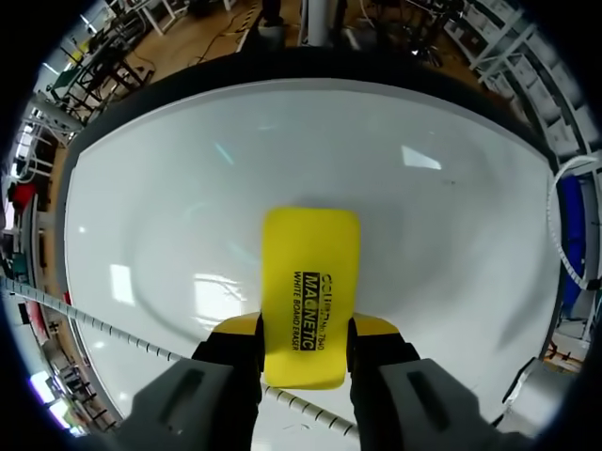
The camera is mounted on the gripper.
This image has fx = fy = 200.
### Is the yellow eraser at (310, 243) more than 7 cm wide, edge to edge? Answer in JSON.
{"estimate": false}

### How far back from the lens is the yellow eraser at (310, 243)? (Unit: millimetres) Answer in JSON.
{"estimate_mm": 93}

